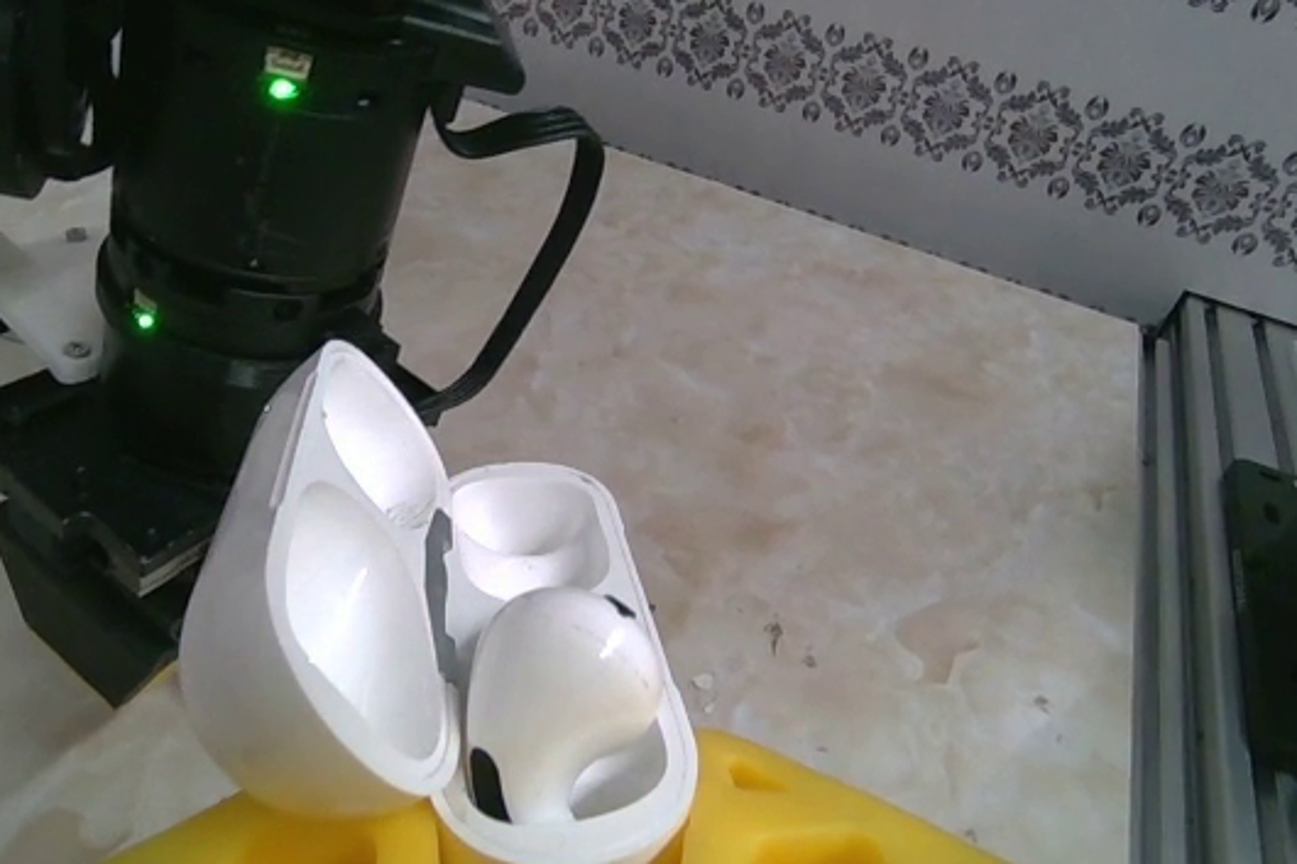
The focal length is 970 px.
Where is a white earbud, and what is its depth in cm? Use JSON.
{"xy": [566, 669], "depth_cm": 7.1}
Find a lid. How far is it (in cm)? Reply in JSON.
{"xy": [316, 693], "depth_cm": 6.0}
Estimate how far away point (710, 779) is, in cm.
7.6
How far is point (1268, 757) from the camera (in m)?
0.345
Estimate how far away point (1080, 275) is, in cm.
67.8
